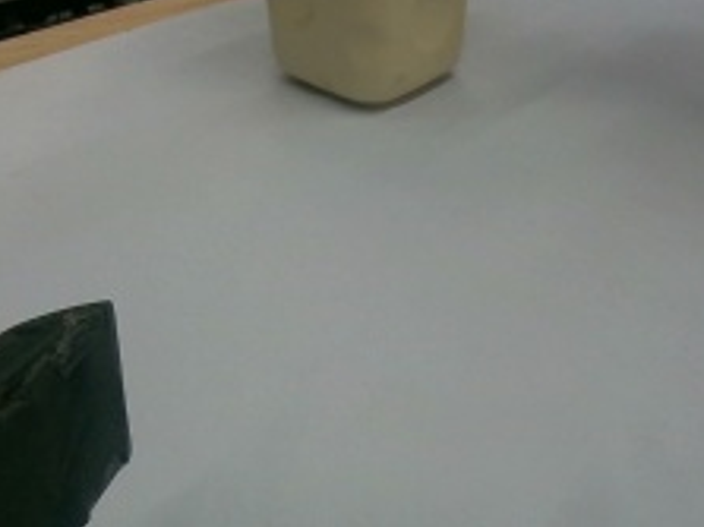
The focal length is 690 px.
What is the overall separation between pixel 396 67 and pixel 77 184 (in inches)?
6.01

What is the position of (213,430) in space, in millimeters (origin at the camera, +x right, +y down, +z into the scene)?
(-38, 47, 192)

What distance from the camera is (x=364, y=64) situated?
1.081 feet

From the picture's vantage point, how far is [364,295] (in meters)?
0.24

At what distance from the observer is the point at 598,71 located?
38.4 centimetres

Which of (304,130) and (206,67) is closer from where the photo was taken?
(304,130)

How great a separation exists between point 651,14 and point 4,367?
487mm

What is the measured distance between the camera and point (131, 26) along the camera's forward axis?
0.48 m

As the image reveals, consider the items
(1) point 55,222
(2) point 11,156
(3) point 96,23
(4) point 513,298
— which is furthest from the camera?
(3) point 96,23

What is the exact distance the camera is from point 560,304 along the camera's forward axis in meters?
0.23

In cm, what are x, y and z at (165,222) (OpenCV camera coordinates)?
(-7.2, -1.6, 27.3)

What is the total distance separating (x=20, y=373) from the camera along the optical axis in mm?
73

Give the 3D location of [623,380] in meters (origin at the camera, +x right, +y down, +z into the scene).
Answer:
(0.083, 0.036, 0.202)

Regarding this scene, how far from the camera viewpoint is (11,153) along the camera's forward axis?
0.32m

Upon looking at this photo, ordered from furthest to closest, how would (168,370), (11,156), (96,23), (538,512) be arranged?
1. (96,23)
2. (11,156)
3. (168,370)
4. (538,512)

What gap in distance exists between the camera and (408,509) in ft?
0.56

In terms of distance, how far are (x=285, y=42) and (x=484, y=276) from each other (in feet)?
0.59

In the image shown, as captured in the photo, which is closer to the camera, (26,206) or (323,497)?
(323,497)

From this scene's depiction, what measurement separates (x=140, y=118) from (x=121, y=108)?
1.6 cm

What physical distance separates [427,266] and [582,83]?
0.614 feet

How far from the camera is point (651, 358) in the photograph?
0.21 metres

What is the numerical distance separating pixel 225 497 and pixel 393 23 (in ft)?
0.74

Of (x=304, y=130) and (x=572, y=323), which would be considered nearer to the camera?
(x=572, y=323)
